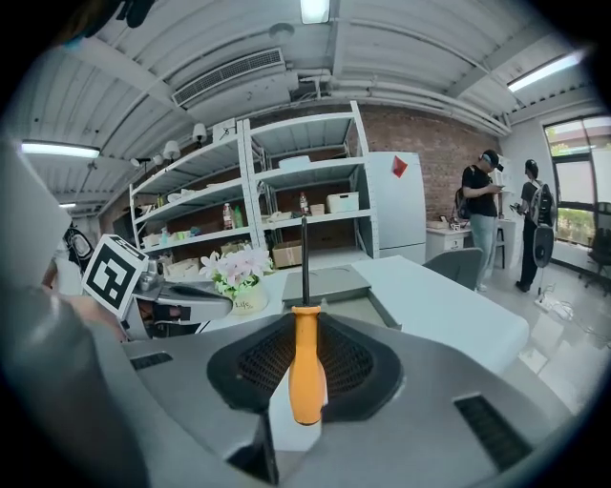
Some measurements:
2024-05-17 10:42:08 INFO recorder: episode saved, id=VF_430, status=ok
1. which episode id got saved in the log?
VF_430
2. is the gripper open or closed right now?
It's closed around a screwdriver-like tool.
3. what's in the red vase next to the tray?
The vase isn't red, it's a pale cream colour, and it holds pink and white flowers.
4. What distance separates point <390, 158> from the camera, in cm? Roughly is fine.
103 centimeters
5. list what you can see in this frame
An orange-handled tool in the gripper, a flower vase, a grey tray on a white table, a cube with a black and white marker, metal shelves with bottles and boxes, a white fridge, a chair and two people standing.
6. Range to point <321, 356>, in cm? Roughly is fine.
9 centimeters
